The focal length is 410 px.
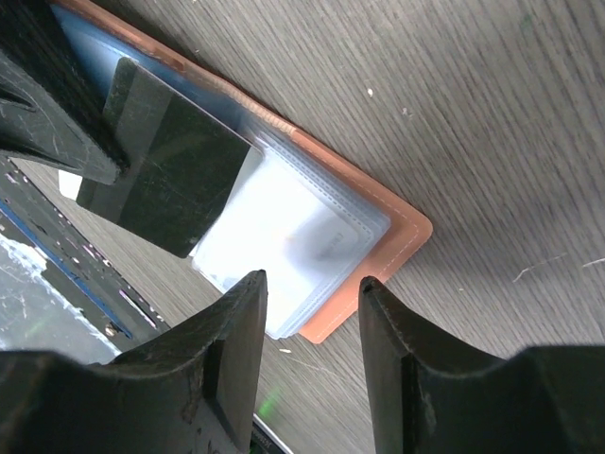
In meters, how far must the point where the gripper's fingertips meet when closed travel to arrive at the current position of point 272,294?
0.034

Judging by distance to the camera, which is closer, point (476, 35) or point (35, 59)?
point (476, 35)

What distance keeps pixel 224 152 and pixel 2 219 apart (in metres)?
0.254

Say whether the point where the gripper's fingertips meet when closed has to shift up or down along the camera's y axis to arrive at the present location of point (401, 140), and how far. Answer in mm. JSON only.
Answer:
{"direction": "up", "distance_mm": 46}

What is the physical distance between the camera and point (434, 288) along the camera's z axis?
15.4cm

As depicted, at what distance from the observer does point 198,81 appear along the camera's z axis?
0.143 meters

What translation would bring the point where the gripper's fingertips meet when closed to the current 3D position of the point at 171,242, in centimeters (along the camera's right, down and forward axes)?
(-6.0, -1.3, 3.0)

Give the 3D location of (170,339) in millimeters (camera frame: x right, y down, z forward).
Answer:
(-28, 24, 87)

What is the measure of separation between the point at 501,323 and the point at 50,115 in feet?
0.566

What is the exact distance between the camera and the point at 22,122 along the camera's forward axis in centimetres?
14.0

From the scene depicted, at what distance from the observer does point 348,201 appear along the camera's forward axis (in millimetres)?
137

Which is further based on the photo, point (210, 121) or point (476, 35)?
point (210, 121)

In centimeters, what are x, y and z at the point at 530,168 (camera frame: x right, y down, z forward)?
(6.3, -1.6, 11.0)

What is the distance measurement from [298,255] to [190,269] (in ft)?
0.315

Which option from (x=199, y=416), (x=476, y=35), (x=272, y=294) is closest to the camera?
(x=199, y=416)

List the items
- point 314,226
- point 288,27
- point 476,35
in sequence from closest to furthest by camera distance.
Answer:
point 476,35 < point 288,27 < point 314,226

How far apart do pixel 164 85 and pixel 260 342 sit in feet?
0.295

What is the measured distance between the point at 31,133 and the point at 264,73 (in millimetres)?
83

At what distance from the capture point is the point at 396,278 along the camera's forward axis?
0.160 m

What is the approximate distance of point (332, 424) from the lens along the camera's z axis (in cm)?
26.7

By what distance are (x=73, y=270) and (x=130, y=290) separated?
0.060 metres

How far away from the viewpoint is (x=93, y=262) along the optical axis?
0.944 ft

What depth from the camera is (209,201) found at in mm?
161

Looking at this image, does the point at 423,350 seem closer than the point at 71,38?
Yes

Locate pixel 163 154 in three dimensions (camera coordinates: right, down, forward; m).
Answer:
(-0.051, -0.026, 0.152)

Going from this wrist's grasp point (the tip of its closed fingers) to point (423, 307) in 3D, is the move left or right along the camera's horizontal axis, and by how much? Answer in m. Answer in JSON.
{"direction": "right", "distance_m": 0.046}

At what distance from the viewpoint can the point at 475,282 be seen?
0.467ft
